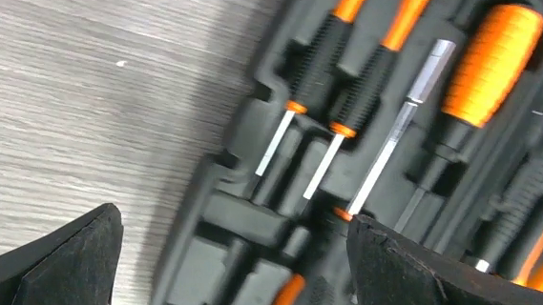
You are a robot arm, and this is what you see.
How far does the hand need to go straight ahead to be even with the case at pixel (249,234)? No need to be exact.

About 0.03 m

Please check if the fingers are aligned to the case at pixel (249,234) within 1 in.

No

